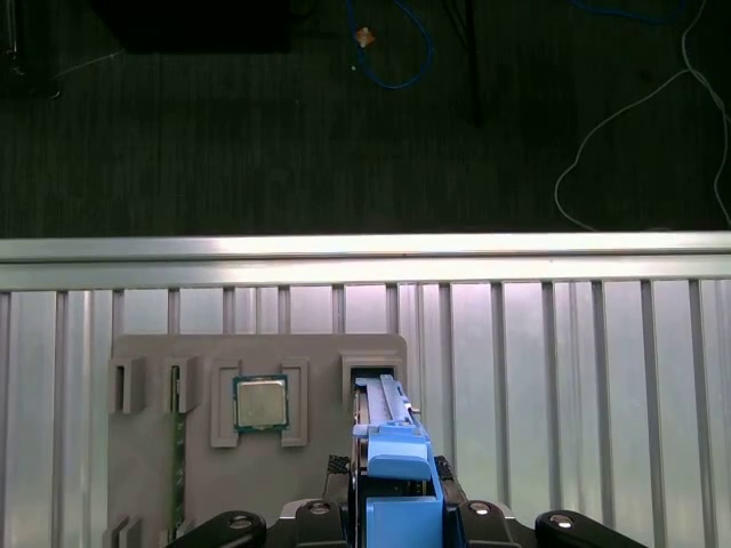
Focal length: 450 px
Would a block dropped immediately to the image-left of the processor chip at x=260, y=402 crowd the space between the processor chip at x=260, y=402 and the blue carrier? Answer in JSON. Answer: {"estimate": "no"}
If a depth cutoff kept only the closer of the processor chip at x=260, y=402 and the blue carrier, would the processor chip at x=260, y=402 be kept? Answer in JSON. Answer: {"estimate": "no"}
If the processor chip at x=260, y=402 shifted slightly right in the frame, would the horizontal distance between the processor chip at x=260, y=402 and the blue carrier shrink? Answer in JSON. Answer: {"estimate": "yes"}
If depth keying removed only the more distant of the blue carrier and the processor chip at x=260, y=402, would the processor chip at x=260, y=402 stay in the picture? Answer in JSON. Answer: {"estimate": "no"}
